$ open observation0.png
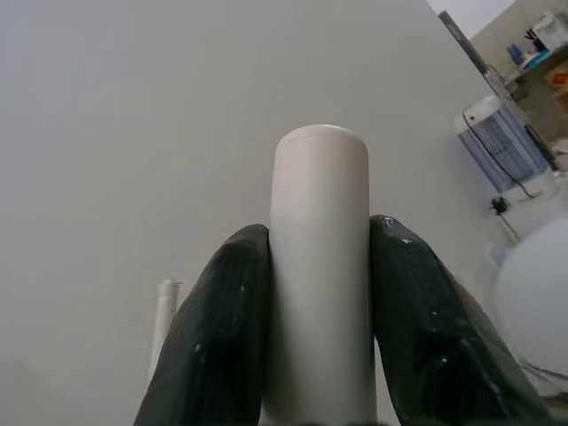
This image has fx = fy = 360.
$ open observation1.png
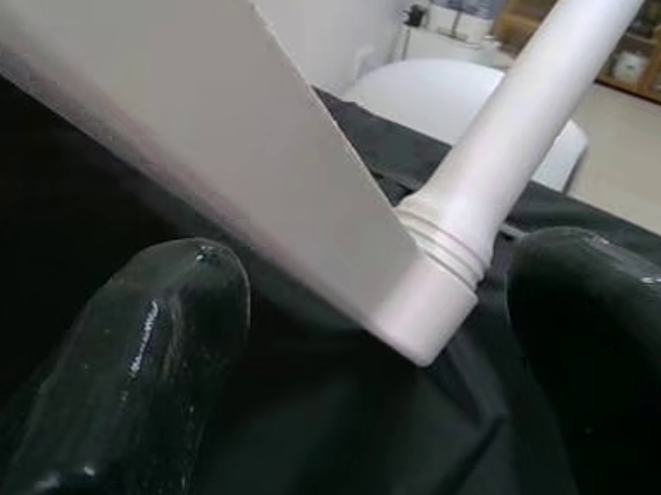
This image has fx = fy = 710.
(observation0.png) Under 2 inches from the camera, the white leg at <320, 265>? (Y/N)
N
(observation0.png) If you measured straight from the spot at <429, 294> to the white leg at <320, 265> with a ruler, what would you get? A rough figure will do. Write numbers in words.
one inch
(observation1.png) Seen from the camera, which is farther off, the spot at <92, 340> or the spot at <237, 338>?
the spot at <237, 338>
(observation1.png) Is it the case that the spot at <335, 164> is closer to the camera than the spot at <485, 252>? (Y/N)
Y
